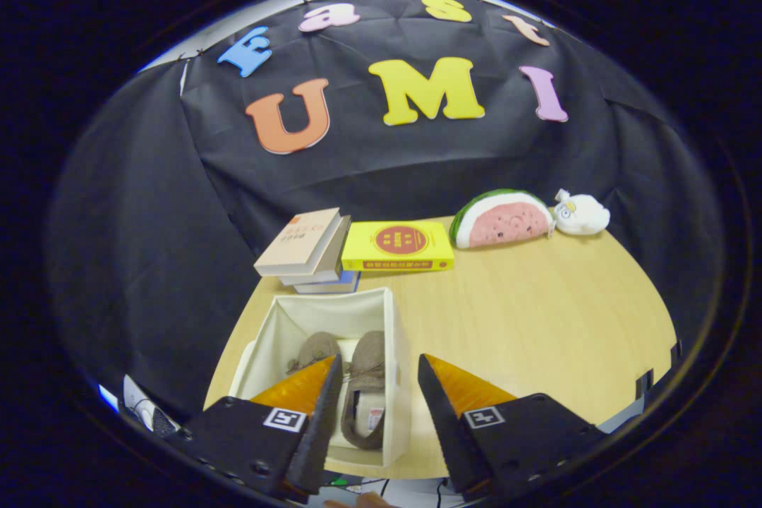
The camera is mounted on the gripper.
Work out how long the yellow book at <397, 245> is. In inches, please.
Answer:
10 inches.
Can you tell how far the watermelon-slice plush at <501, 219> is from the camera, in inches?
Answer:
20 inches.
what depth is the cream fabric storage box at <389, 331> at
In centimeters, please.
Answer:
24 centimeters.
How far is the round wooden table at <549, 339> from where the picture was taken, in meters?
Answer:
0.31 meters.
